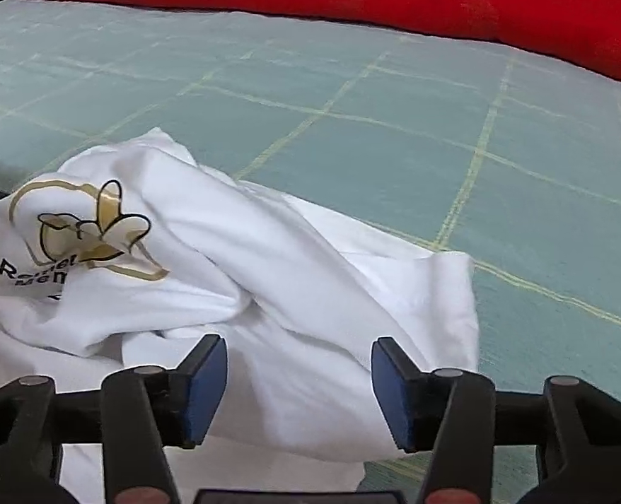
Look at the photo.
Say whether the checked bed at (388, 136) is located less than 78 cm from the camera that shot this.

Yes.

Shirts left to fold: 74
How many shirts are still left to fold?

There are 74 shirts left to fold.

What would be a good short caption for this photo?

A robot gripper hovers over a crumpled white garment with a printed logo.

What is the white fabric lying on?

A green surface with yellow lines

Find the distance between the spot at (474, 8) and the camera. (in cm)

Around 65.1 cm.

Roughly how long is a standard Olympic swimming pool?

50 metres

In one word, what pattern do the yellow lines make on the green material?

Checked

